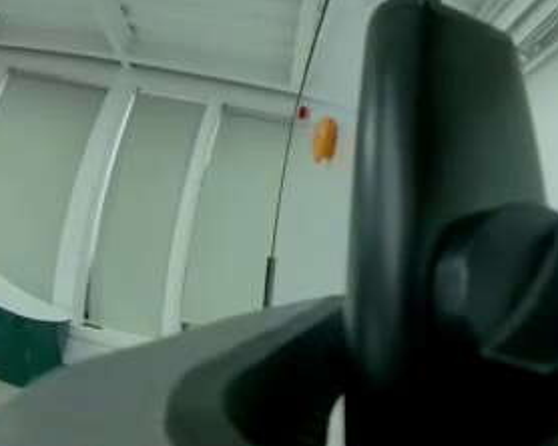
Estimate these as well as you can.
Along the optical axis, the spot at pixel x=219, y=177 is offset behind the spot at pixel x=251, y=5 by 0.9 m.
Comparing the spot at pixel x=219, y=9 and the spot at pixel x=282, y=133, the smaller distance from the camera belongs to the spot at pixel x=219, y=9.
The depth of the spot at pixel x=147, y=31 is 2.4 m.
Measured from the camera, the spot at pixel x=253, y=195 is 2.7 m away.
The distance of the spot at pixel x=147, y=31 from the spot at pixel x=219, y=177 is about 1.4 m.
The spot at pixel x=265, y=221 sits 2.6 m from the camera.
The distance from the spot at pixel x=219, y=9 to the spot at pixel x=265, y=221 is 1.7 m.
